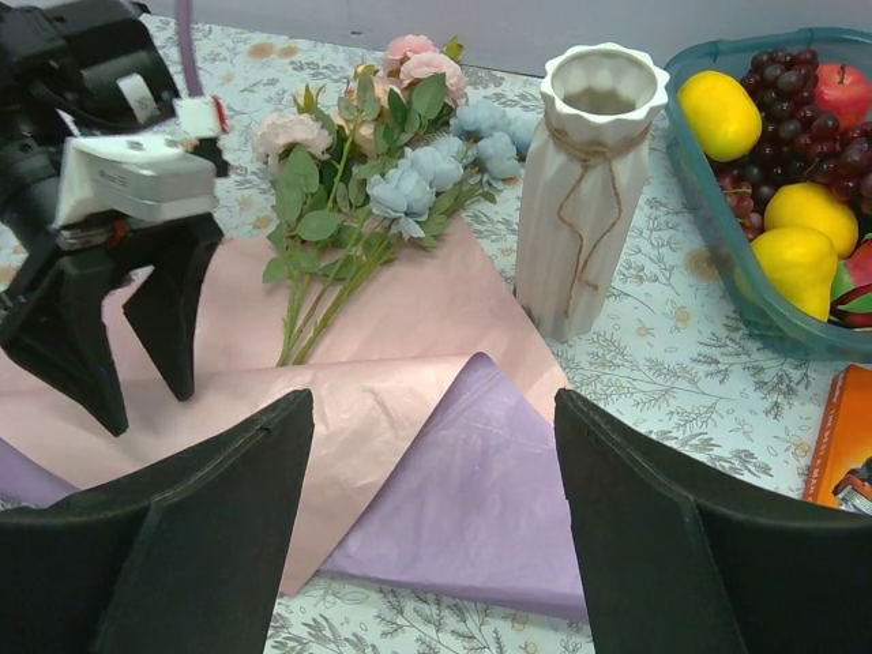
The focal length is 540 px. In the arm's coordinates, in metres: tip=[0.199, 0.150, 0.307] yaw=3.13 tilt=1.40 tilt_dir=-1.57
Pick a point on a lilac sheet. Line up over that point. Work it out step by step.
Lilac sheet: pixel (468, 523)
Going straight down, the gripper lands at: (465, 543)
Gap right in the image ≈ 0.002 m
Gap up in the image ≈ 0.013 m
Image right, in the arm's axes = (cos(yaw), sin(yaw)) = (cos(3.13), sin(3.13)) = (-1.000, 0.012)
Image up, in the arm's axes = (-sin(yaw), cos(yaw)) = (-0.012, -1.000)
Move = gap right × image right + gap up × image up = 0.002 × (-1.000, 0.012) + 0.013 × (-0.012, -1.000) = (-0.002, -0.013) m
New position = tip + move = (0.199, 0.150) + (-0.002, -0.013) = (0.197, 0.137) m
Distance to move = √((-0.002)² + (-0.013)²) = 0.013 m
Lined up to begin with (within 0.02 m)? 0.013 < 0.02, so yes
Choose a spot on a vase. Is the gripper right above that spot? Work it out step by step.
Vase: pixel (604, 91)
Going straight down, the gripper lands at: (465, 543)
Gap right in the image ≈ 0.096 m
Gap up in the image ≈ 0.235 m
Image right, in the arm's axes = (cos(yaw), sin(yaw)) = (cos(3.13), sin(3.13)) = (-1.000, 0.012)
Image up, in the arm's axes = (-sin(yaw), cos(yaw)) = (-0.012, -1.000)
Move = gap right × image right + gap up × image up = 0.096 × (-1.000, 0.012) + 0.235 × (-0.012, -1.000) = (-0.099, -0.234) m
New position = tip + move = (0.199, 0.150) + (-0.099, -0.234) = (0.100, -0.084) m
Distance to move = √((-0.099)² + (-0.234)²) = 0.254 m
Lined up (within 0.02 m)? 0.254 ≥ 0.02, so no
